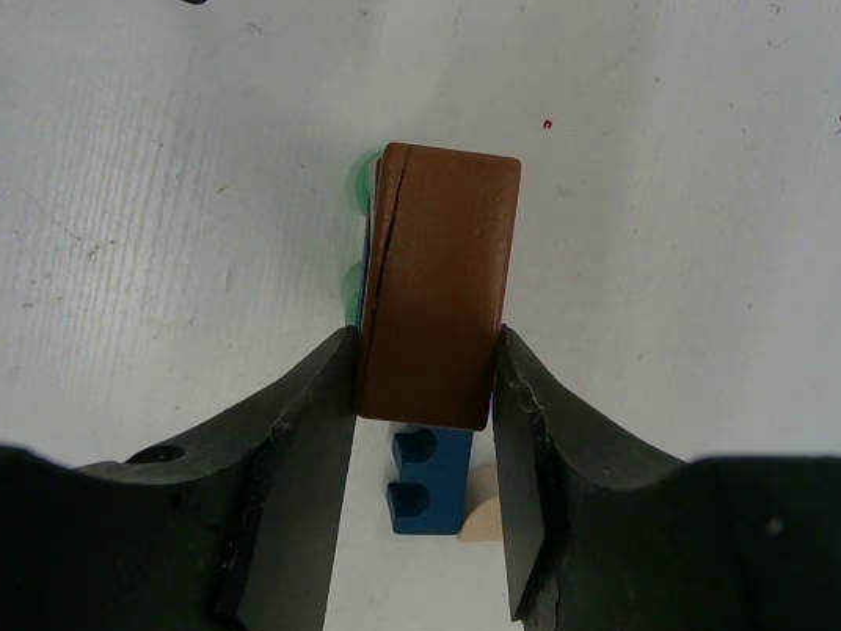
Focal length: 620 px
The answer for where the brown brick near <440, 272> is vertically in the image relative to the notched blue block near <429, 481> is up.
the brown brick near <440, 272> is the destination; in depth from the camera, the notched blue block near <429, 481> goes closer
